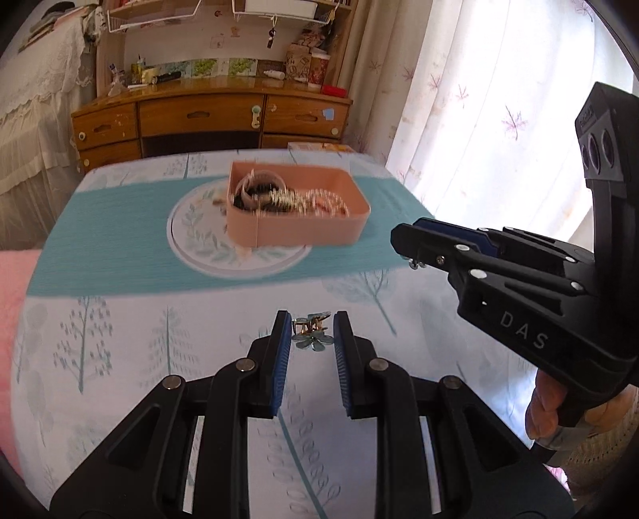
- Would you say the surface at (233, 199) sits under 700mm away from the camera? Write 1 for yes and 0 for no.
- 1
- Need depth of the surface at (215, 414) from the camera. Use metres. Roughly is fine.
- About 0.05m.
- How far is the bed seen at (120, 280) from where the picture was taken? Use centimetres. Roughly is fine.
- About 20cm.
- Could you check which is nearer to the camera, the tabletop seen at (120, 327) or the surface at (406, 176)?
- The tabletop seen at (120, 327).
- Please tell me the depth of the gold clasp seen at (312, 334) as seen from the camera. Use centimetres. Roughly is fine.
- About 12cm.
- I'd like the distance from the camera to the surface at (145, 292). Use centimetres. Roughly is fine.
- About 20cm.
